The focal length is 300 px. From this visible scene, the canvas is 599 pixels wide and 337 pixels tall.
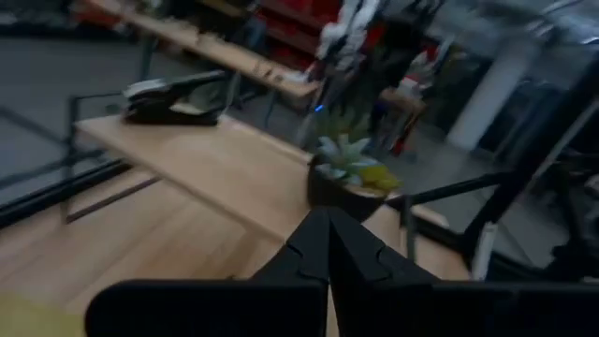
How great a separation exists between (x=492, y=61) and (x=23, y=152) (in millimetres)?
5087

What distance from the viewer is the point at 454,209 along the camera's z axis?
10.069 ft

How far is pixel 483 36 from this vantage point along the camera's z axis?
4.052 m

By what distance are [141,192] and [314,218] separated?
497 millimetres

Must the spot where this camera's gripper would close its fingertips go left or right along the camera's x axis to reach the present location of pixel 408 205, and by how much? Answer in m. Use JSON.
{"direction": "right", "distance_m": 0.139}

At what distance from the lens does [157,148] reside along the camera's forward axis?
0.366 metres

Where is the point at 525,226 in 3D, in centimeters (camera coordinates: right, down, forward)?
(268.4, 65.6, 359.6)

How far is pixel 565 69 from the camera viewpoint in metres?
4.087

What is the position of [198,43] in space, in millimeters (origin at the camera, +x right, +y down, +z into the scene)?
(-776, -965, 2277)

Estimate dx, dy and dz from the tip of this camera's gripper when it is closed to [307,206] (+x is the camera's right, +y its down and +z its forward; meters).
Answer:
(-0.003, 0.025, 0.269)

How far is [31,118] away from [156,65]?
1.922 m

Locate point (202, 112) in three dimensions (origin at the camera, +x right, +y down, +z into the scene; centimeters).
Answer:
(-15.6, -9.2, 47.7)

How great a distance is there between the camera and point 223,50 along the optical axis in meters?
2.372

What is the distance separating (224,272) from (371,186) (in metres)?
0.244

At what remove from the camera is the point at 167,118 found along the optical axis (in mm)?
419

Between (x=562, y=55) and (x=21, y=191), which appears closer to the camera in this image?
(x=21, y=191)

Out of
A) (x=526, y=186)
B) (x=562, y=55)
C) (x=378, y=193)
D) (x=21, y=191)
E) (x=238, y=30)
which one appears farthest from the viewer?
(x=562, y=55)

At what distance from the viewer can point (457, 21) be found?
4.015 meters

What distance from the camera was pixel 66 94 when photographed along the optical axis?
2.432 meters

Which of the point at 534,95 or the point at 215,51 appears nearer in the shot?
the point at 215,51

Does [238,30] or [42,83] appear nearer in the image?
[42,83]

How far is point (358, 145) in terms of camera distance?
0.319m

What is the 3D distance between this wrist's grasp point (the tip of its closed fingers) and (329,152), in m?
0.211

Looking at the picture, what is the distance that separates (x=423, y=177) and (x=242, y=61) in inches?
96.14

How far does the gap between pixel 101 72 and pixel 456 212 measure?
3.855m

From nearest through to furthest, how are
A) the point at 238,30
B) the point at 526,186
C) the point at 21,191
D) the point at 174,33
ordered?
the point at 21,191 → the point at 526,186 → the point at 174,33 → the point at 238,30

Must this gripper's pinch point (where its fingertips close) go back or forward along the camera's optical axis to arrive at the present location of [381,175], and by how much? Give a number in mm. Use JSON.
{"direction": "forward", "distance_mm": 228}
